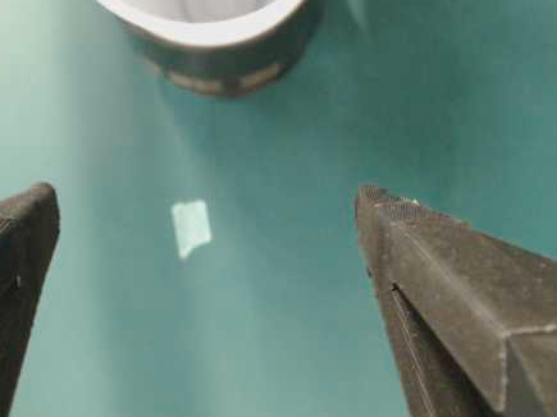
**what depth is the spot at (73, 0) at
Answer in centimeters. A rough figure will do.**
About 30 cm.

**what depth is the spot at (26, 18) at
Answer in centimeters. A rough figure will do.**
About 30 cm.

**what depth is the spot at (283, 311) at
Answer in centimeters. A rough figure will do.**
About 29 cm.

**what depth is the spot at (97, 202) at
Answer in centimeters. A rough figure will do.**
About 29 cm.

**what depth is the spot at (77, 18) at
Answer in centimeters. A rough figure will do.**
About 30 cm.

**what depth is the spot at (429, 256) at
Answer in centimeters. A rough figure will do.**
About 11 cm.

